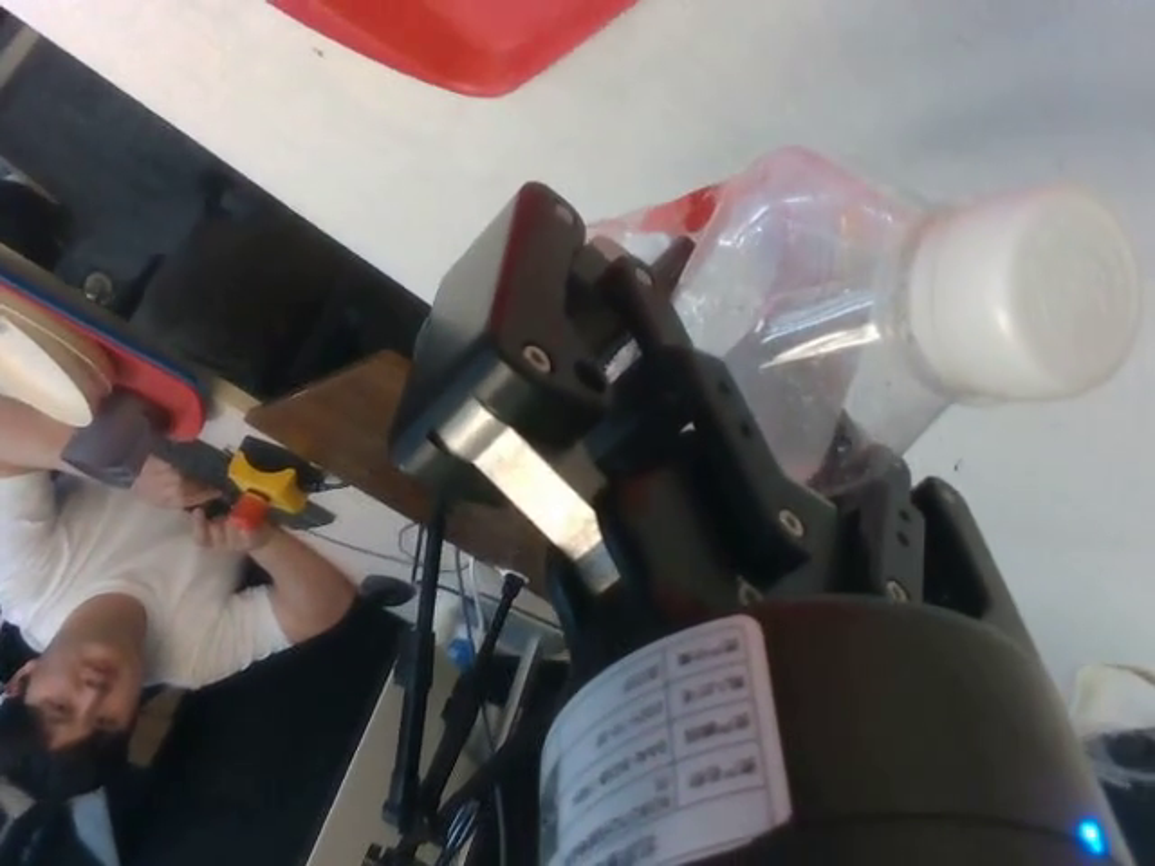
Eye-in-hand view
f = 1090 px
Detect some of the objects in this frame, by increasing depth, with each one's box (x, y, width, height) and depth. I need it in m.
brown wooden board: [245, 352, 300, 242]; 1.098 m
red plastic tray: [0, 271, 206, 169]; 1.205 m

